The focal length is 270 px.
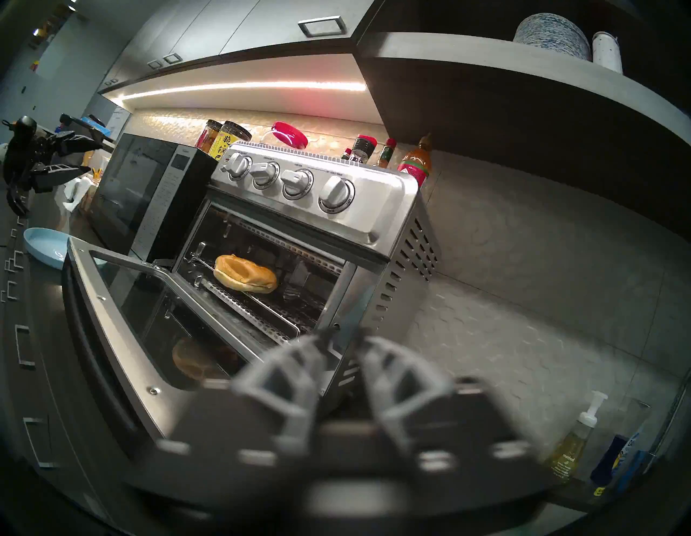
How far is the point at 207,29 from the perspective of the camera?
0.749m

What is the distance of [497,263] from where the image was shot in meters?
0.582

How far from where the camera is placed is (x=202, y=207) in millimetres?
494

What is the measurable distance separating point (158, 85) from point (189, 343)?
1436 millimetres

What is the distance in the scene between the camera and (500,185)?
2.004 ft

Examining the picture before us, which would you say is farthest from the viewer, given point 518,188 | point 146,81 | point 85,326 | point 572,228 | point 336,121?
point 146,81

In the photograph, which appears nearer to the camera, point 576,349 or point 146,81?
point 576,349

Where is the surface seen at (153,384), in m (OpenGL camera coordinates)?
(-0.138, -0.090, -0.171)

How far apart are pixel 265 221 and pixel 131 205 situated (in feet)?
1.359

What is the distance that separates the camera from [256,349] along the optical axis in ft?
1.076

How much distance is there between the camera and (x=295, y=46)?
525mm

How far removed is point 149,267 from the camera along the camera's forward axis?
0.434 metres

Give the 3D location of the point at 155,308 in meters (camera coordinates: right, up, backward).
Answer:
(-0.241, -0.061, -0.314)

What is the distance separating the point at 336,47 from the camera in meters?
0.485

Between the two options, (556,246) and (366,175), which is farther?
(556,246)

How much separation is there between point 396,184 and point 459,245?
0.393 m

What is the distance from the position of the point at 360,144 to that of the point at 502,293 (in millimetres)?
449

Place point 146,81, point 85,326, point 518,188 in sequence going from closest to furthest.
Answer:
1. point 85,326
2. point 518,188
3. point 146,81

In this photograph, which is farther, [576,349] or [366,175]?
[576,349]

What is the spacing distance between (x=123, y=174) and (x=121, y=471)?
748 mm

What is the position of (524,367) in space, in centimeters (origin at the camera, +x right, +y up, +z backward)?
(39.4, -23.0, -51.4)

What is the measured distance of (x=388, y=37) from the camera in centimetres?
46.8

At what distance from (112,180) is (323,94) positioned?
2.185 ft
